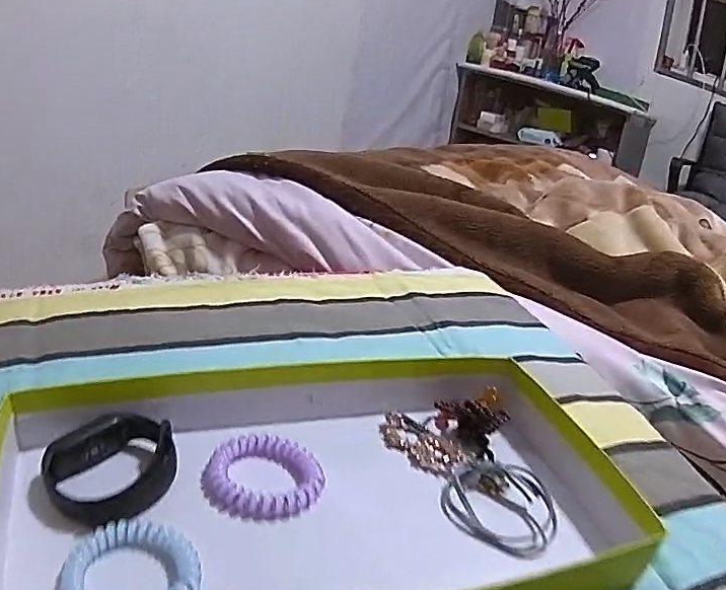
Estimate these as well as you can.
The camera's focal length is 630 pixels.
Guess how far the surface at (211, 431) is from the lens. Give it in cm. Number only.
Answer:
30
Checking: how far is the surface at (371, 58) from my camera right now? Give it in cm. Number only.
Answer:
200
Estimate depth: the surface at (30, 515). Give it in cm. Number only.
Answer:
23
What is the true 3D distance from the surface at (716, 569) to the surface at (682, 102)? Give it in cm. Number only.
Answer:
257
